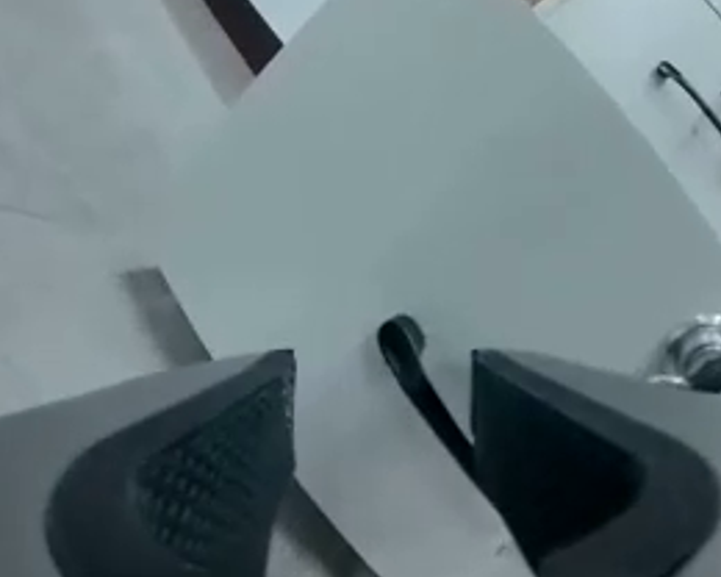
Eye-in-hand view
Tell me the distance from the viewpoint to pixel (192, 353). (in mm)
226
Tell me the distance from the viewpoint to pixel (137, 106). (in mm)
308
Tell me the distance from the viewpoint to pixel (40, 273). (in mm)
162
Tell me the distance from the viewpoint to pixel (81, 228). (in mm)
196
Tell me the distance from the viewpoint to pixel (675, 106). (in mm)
264
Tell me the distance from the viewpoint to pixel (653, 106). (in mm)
268
